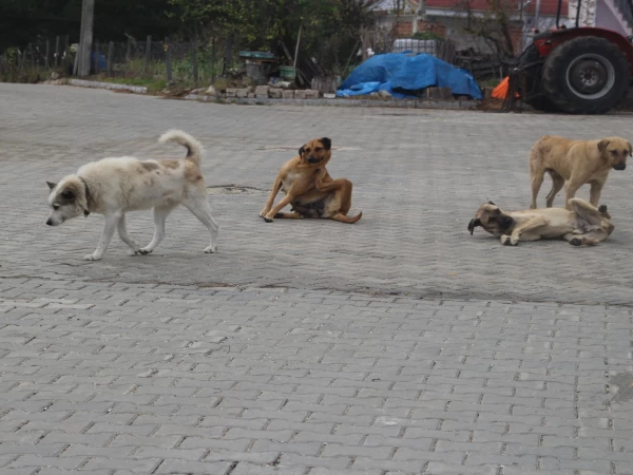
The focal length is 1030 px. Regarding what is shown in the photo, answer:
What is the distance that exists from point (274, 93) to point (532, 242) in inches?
700

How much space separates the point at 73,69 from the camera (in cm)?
3969

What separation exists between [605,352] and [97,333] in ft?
10.3

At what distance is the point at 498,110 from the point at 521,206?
47.7 feet

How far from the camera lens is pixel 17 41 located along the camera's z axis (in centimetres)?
4925

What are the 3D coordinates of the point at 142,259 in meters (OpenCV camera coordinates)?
(-1.49, 0.19, 8.77)

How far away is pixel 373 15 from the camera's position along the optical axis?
3687cm

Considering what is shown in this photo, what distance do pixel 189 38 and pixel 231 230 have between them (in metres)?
36.5

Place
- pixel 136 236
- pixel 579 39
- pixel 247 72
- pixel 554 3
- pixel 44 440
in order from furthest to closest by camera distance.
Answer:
pixel 554 3, pixel 247 72, pixel 579 39, pixel 136 236, pixel 44 440

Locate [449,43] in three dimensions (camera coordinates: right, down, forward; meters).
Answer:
(4.01, -5.82, 30.92)

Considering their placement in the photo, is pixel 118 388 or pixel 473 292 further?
pixel 473 292

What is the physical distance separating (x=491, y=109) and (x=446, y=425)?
22.2 m

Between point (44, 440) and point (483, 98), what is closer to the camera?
point (44, 440)

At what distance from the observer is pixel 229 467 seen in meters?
4.34

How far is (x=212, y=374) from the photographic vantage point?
5661mm

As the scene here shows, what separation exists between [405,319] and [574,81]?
60.3 ft

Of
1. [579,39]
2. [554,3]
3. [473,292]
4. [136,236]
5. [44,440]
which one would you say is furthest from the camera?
[554,3]

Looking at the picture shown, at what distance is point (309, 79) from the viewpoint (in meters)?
29.5

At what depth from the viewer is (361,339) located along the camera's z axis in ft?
21.2

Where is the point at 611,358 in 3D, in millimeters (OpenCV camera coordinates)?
(1762, 722, 6157)

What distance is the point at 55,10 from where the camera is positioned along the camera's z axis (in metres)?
48.4

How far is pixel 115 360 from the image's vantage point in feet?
19.3

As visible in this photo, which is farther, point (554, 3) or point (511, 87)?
point (554, 3)
